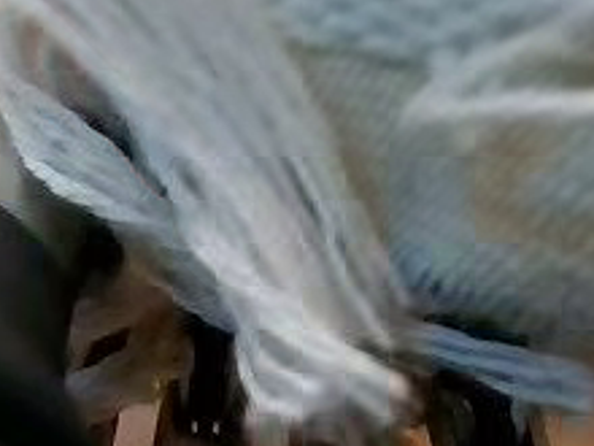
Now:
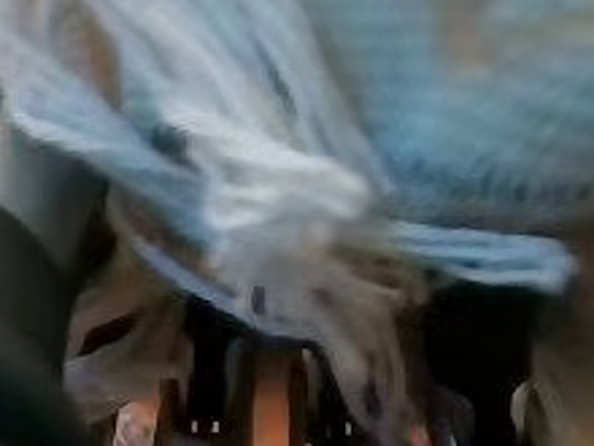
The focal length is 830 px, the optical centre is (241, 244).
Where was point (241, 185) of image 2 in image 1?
moved
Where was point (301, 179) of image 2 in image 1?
moved
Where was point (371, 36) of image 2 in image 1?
moved
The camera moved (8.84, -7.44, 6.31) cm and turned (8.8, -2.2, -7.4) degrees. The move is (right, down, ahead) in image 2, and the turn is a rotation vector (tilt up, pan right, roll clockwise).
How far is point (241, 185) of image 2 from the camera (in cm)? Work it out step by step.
In image 1: it moved, so can't triangulate
Depth by eye: about 8.2 cm
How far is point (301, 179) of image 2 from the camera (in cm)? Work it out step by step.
In image 1: it moved, so can't triangulate
Depth by eye: about 8.2 cm
